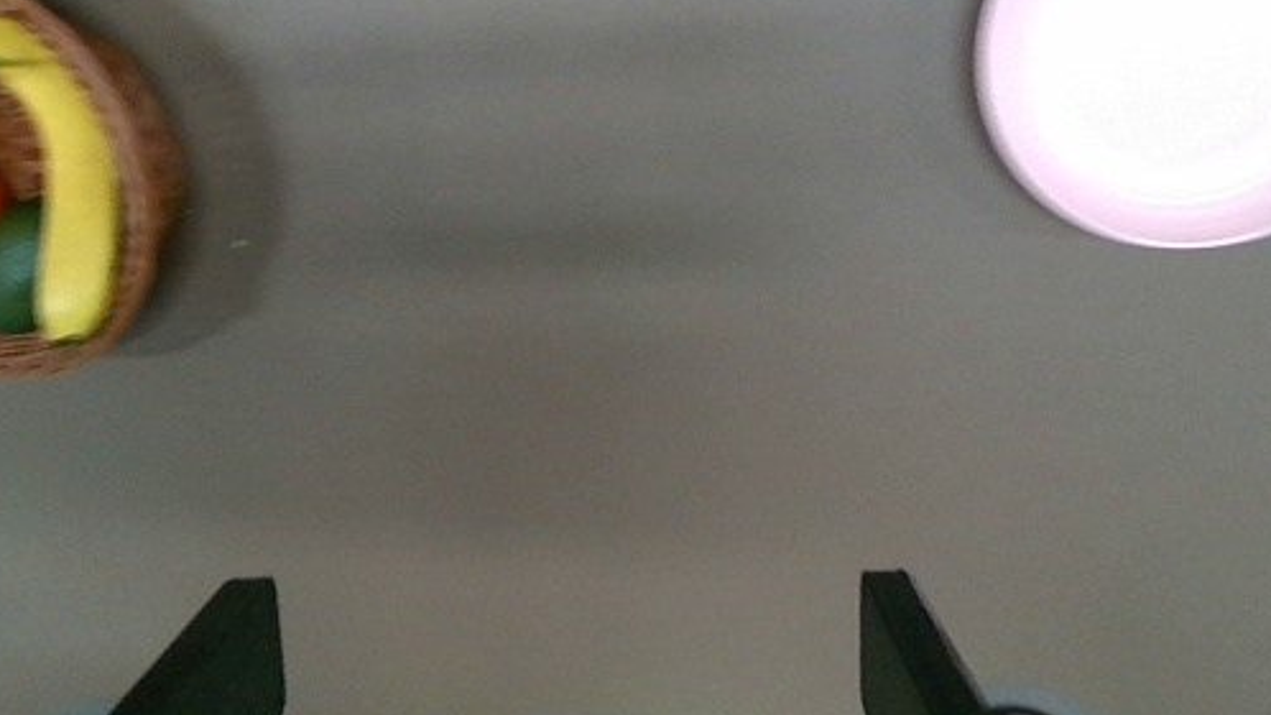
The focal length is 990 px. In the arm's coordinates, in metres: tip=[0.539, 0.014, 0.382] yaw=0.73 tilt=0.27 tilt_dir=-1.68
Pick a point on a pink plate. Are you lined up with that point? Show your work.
Pink plate: pixel (1211, 29)
Spot straight below the gripper: (756, 133)
Gap right in the picture ≈ 0.214 m
Gap up in the picture ≈ 0.057 m
Picture right, in the arm's axes = (cos(yaw), sin(yaw)) = (cos(0.73), sin(0.73)) = (0.745, 0.667)
Picture up, in the arm's axes = (-sin(yaw), cos(yaw)) = (-0.667, 0.745)
Move = gap right × picture right + gap up × picture up = 0.214 × (0.745, 0.667) + 0.057 × (-0.667, 0.745) = (0.121, 0.185) m
Goal = tip + move = (0.539, 0.014) + (0.121, 0.185) = (0.660, 0.199) m
Length of the move = √(0.121² + 0.185²) = 0.221 m
Lined up (within 0.02 m)? 0.221 ≥ 0.02, so no
